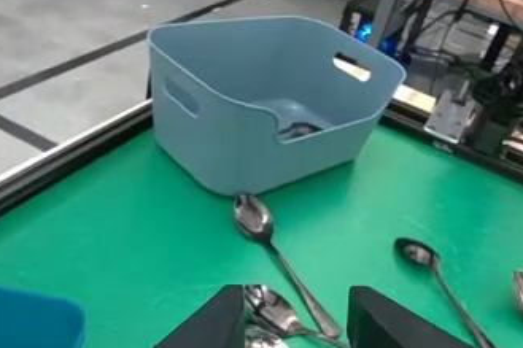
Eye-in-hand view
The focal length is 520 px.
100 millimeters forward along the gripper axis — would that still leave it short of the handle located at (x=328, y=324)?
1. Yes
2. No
1. Yes
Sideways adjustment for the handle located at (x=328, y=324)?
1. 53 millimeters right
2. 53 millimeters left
1. 53 millimeters right
